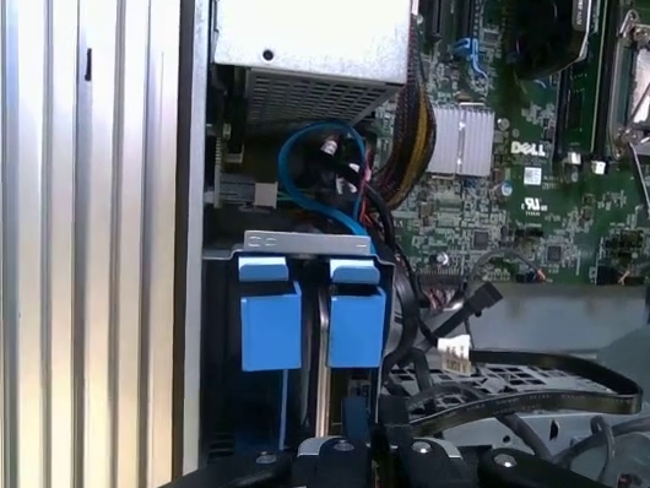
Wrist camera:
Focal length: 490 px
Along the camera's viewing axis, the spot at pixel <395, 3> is 6.2 inches out.
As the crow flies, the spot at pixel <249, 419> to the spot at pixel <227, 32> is 7.7 inches.
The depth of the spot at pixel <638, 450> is 8.3 inches.
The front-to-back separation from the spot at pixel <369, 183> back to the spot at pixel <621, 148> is 4.4 inches.
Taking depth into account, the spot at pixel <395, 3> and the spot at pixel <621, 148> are 10.2 inches apart.
